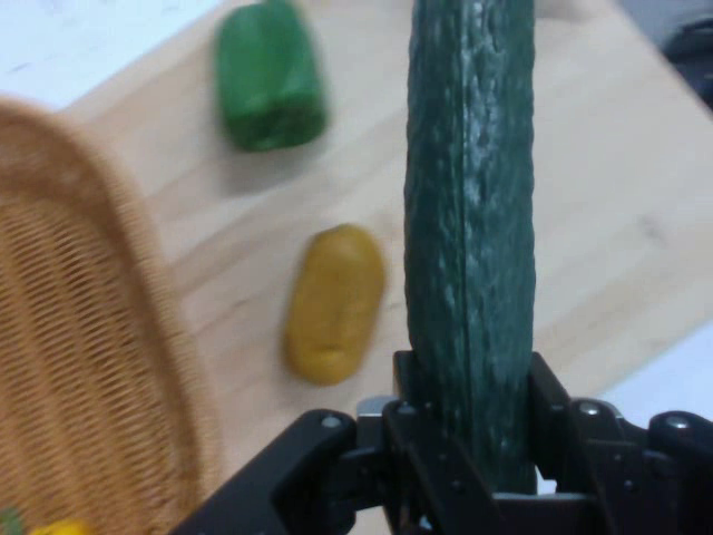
the cucumber at pixel <470, 223> depth	15.0 cm
the spot at <17, 75> or the spot at <328, 368> farther away	the spot at <17, 75>
viewer distance to the spot at <680, 135>	41.2 cm
farther from camera (the spot at <436, 245> vs the spot at <368, 127>)	the spot at <368, 127>
